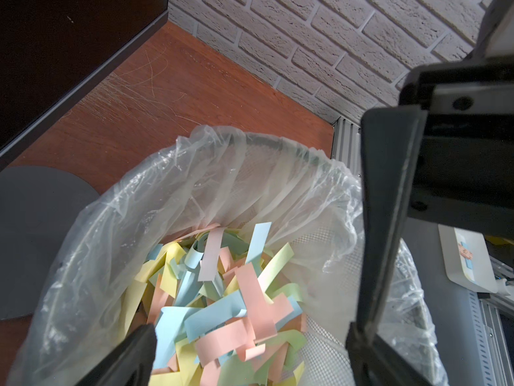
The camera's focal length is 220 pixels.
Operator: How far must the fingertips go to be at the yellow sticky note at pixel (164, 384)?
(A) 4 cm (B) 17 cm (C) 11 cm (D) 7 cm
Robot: (B)
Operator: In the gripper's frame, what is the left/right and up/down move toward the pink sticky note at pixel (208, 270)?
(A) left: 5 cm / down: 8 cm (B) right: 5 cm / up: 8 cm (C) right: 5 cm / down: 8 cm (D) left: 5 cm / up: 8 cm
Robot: (A)
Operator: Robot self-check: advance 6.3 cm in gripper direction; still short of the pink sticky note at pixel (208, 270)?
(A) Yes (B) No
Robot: (A)
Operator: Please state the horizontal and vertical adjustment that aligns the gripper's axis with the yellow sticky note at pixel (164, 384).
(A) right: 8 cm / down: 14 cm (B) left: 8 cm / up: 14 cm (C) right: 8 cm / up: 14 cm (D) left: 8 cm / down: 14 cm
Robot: (D)
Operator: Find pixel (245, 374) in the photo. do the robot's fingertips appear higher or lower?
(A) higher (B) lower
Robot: (A)
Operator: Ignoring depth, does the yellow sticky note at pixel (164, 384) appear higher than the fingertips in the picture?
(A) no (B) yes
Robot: (A)
